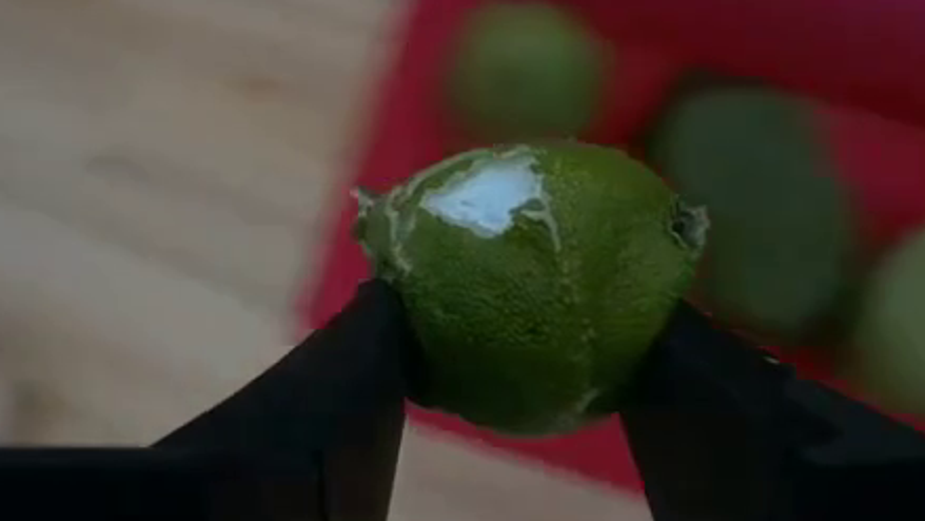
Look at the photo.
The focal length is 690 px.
Operator: Of the statements the toy lime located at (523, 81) is nearer or the green fruit located at (534, 241) is nearer, regarding closeness to the lens, which one is an error?
a: the toy lime is nearer
b: the green fruit is nearer
Robot: a: the toy lime is nearer
Operator: Would an on-camera flash light the toy lime more strongly than the green fruit located at (534, 241)?
a: no
b: yes
Robot: a: no
Operator: With y measured downward from the top of the image, whose center has the lower y number, the toy lime or the green fruit located at (534, 241)?
a: the toy lime
b: the green fruit
Robot: a: the toy lime
